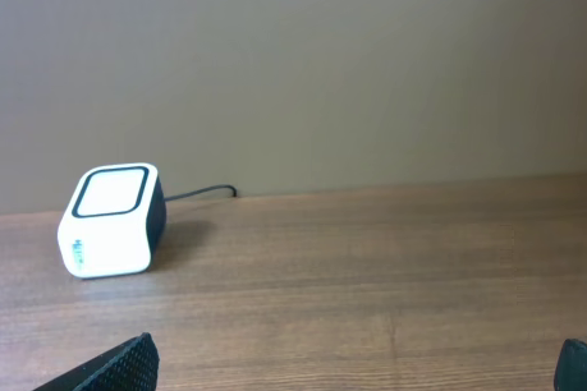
To center on the white scanner, the arm must translate left.
Measured along the approach axis, the fingertips are short of the white scanner by 31.6 centimetres.
